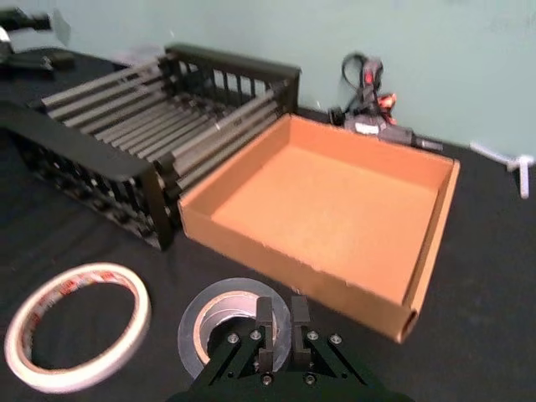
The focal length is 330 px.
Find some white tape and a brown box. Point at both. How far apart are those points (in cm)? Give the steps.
White tape: pixel (69, 380), depth: about 20.0 cm
Brown box: pixel (336, 213), depth: about 33.1 cm
Gap across the image: about 21.4 cm
Depth gap = 33.1 - 20.0 = 13.1 cm
Total distance = sqrt(gap across the image^2 + depth gap^2) = sqrt(21.4^2 + 13.1^2) = 25.1 cm
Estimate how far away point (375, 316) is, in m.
0.229
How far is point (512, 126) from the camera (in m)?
0.393
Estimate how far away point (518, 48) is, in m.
0.348
